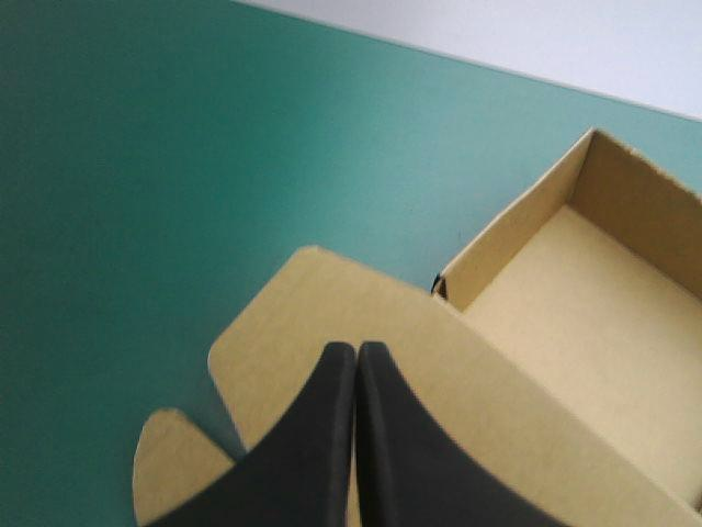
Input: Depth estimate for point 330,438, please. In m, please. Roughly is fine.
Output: about 0.08 m
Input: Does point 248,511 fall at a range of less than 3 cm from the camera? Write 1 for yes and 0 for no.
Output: 0
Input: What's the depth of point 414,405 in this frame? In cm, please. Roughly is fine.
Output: about 9 cm
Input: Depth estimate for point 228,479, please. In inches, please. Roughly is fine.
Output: about 3 in
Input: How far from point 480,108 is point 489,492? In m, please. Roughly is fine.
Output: about 0.43 m
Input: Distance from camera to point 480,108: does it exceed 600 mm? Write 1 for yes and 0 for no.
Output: 0
